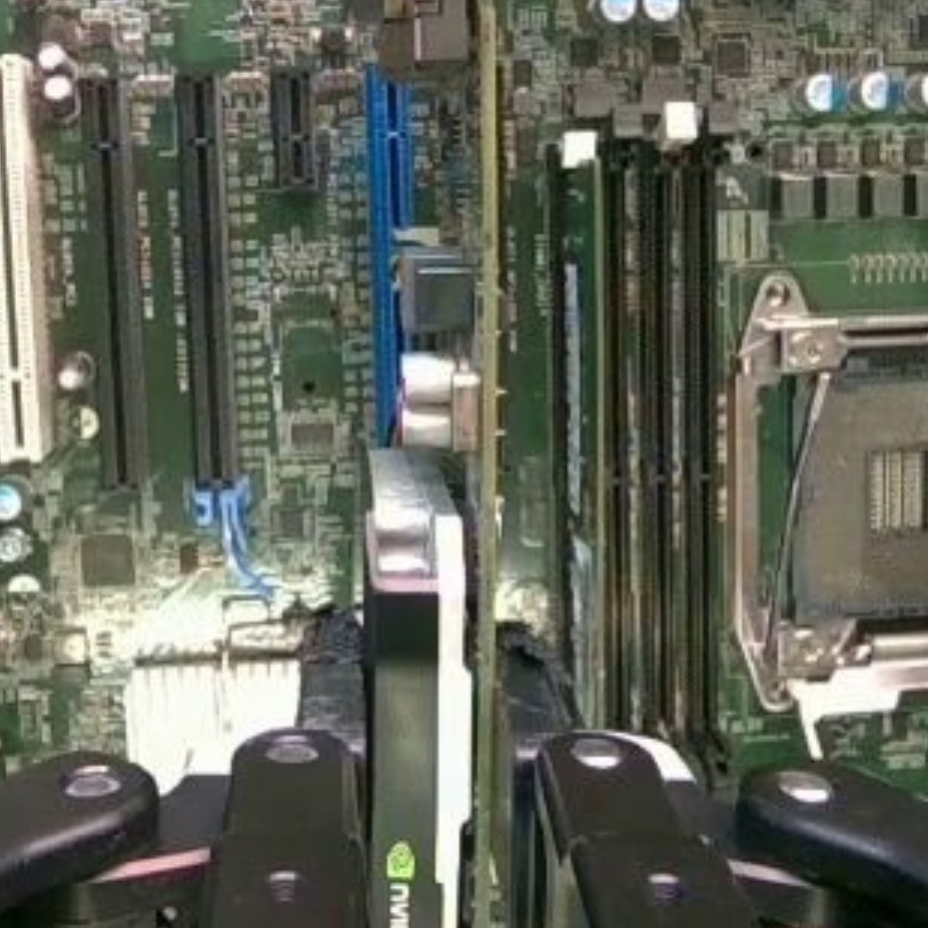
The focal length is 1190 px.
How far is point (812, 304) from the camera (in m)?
0.268
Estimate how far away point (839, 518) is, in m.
0.271
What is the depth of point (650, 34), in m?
0.261
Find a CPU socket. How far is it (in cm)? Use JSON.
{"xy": [890, 479], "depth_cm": 27.1}
